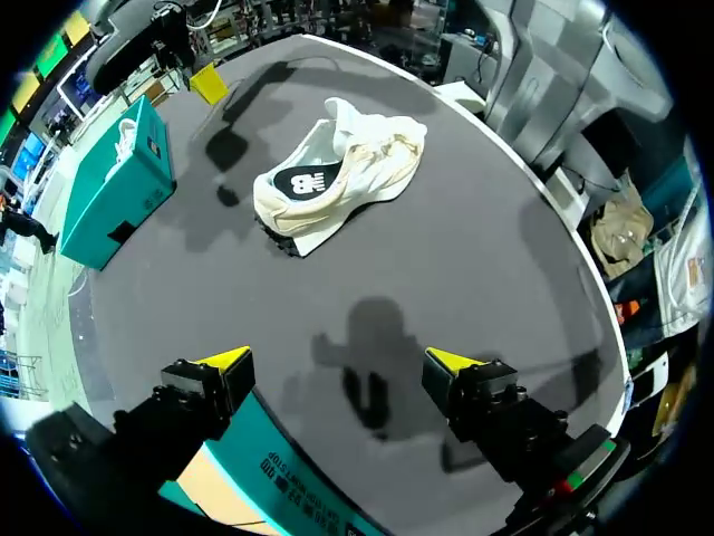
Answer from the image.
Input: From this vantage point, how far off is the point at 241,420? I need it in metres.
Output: It's roughly 0.202m from the lens.
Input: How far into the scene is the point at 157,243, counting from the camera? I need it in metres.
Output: 0.334m or so.
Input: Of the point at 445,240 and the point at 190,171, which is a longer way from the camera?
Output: The point at 190,171, I'd say.
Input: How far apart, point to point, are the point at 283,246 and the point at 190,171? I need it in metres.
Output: I'd say 0.307m.
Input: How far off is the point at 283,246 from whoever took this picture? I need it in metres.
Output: Roughly 0.306m from the viewpoint.
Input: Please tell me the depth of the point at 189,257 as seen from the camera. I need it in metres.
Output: Approximately 0.324m.
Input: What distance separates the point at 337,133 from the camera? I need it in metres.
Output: That's 0.216m.
